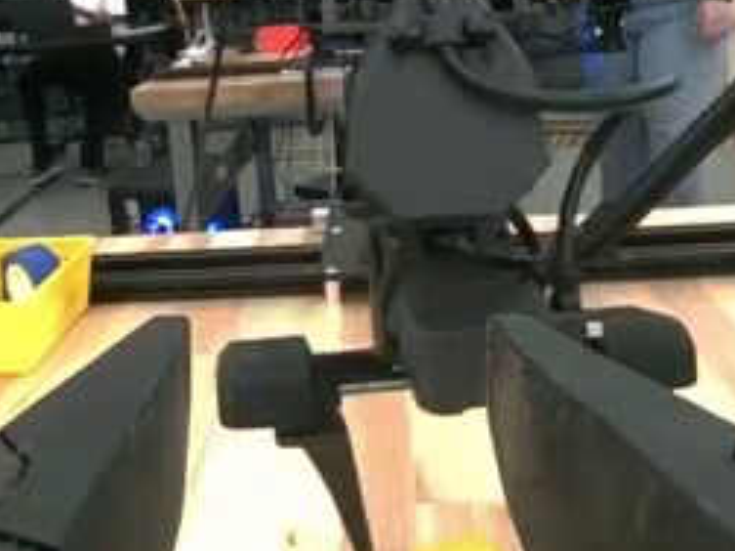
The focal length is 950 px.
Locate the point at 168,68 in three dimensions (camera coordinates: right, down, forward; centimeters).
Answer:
(-46.7, -48.3, 215.3)

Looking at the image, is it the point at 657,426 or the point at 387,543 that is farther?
the point at 387,543

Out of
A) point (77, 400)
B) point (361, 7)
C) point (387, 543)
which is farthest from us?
point (387, 543)

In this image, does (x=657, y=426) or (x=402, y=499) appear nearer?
(x=657, y=426)

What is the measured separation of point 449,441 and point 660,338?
17.8cm

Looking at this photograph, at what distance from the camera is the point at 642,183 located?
738 millimetres

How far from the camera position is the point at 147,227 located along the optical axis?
262.1 cm

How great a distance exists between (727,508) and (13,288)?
0.690 metres

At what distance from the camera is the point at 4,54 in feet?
12.291

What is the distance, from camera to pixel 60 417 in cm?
7.6

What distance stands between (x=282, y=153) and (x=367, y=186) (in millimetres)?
3044

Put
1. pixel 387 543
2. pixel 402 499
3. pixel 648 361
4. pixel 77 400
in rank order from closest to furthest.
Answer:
pixel 77 400 → pixel 648 361 → pixel 387 543 → pixel 402 499

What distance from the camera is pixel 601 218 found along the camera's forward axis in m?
0.753

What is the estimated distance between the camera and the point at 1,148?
467.2 centimetres

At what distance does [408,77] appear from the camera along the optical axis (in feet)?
0.980

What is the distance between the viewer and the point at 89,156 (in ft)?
14.159

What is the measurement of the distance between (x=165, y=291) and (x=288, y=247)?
0.115 m

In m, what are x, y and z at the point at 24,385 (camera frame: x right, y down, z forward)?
(-0.228, 0.073, 0.617)

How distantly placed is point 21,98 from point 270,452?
427.3 cm

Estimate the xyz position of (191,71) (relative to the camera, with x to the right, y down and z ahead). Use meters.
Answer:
(-0.405, -0.468, 2.121)

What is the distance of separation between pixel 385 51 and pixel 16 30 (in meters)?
3.946

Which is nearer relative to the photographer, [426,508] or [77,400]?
[77,400]

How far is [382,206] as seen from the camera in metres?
0.299
